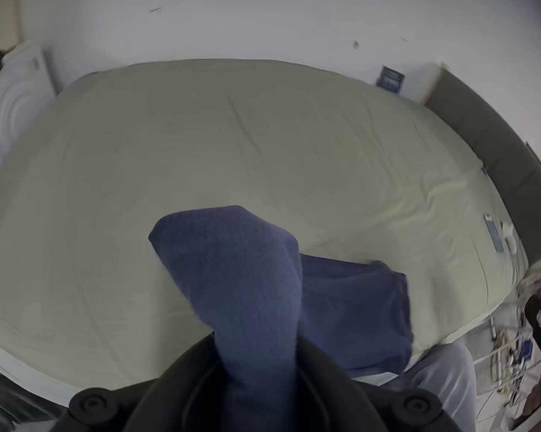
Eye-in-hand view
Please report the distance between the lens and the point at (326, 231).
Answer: roughly 33.5 centimeters
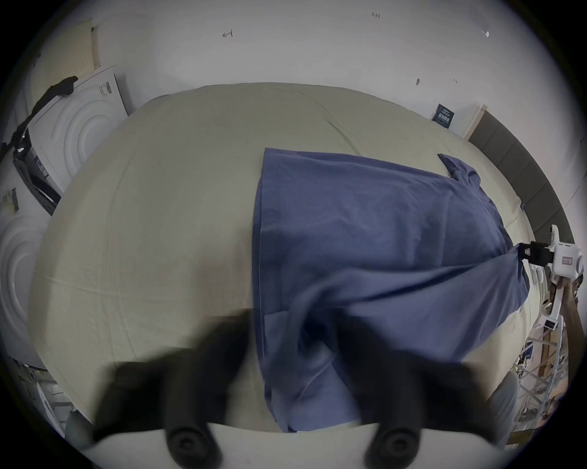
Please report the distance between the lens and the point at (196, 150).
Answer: roughly 24.1 centimeters
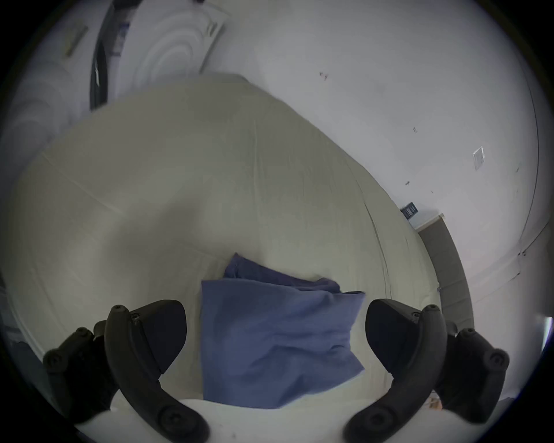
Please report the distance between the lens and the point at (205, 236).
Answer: roughly 20.1 centimeters
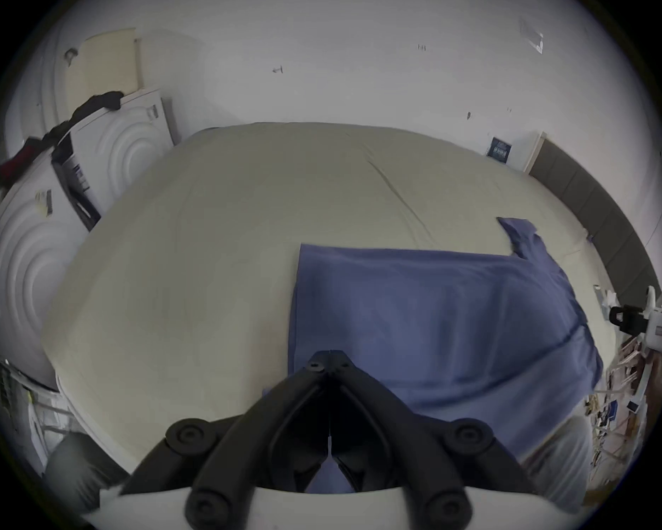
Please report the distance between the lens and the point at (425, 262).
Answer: roughly 25.3 centimeters
